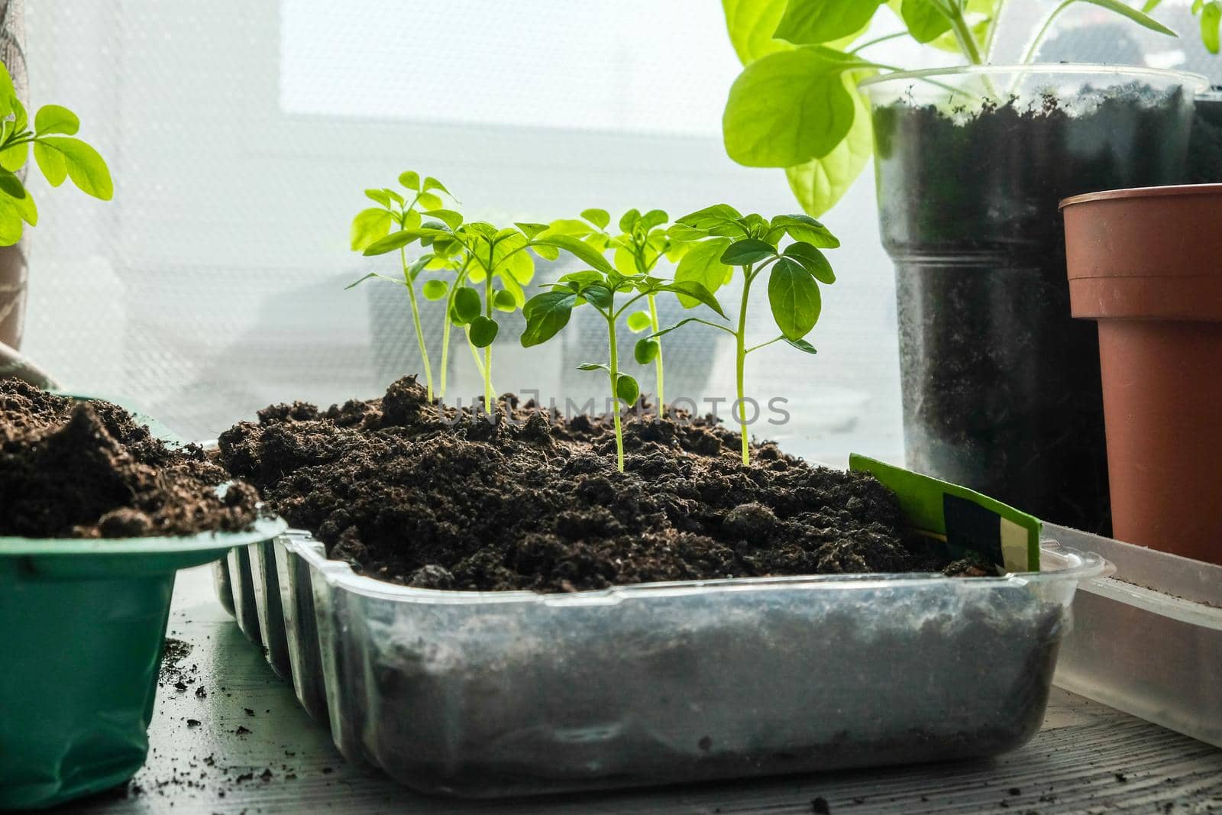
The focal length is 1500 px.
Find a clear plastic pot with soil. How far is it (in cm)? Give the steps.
Location: (632, 599)
Edges: (229, 562), (1054, 641)
Size in the image = √((1054 − 229)² + (641 − 562)²) = 829 px
Actual size ≈ 15.4 cm
Depth = focal length × actual size / size in the image = 1500 × 15.4 / 829 = 27.9 cm
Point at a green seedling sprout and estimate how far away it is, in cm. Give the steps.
Location: (755, 258)
Edges: (736, 209), (748, 464)
Size in the image = √((748 − 736)² + (464 − 209)²) = 255 px
Actual size ≈ 5.7 cm
Depth = focal length × actual size / size in the image = 1500 × 5.7 / 255 = 33.5 cm
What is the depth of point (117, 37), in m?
0.465
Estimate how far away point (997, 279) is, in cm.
40.5
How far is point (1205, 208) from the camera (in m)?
0.324
